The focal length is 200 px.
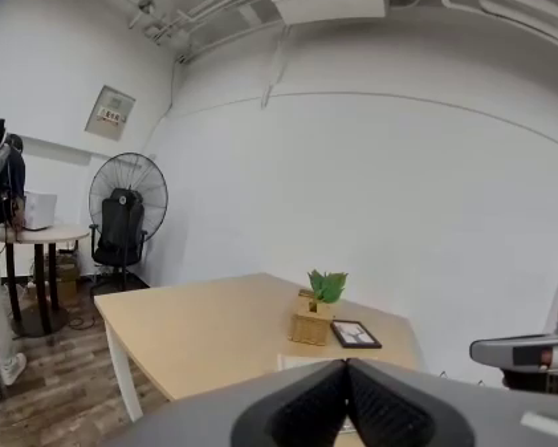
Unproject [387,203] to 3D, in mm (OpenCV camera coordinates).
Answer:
(599, -133, 1022)

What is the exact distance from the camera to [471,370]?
0.582m

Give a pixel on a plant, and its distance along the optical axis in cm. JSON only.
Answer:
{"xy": [325, 284], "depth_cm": 71.4}

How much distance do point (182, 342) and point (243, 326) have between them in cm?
20.1

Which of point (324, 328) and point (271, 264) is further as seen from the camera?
point (271, 264)

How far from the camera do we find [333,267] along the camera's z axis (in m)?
1.140

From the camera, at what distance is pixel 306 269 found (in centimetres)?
123.3

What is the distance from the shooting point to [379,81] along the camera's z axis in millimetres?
1179

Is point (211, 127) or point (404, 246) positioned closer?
point (404, 246)

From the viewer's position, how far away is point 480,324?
623 mm

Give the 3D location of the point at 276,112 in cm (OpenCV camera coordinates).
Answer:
(-5.4, -89.0, 158.8)

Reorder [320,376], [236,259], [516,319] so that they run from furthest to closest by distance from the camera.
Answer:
[236,259]
[516,319]
[320,376]

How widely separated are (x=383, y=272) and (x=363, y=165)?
0.657 m

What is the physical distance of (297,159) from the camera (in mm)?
1393

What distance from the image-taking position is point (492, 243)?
67.0 centimetres

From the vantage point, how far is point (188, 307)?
67.2 centimetres

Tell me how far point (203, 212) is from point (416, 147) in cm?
171.6

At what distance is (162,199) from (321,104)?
1829 mm
